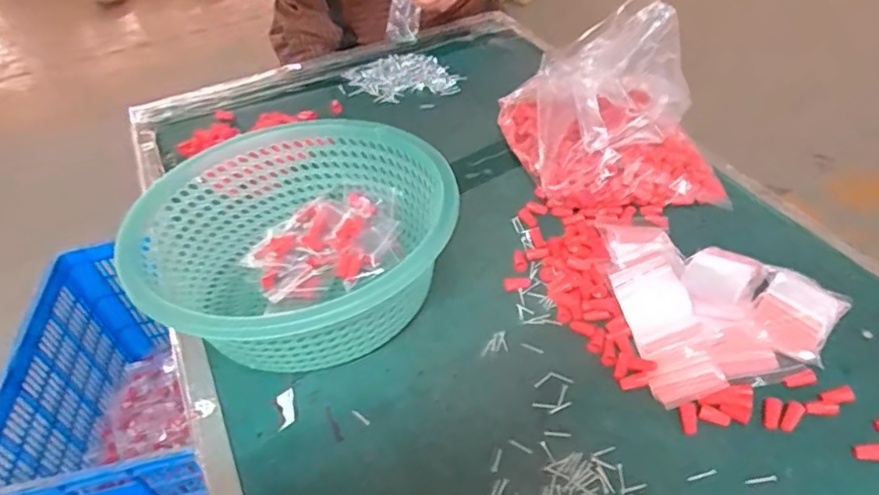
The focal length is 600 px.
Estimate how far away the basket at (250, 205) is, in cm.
54.9
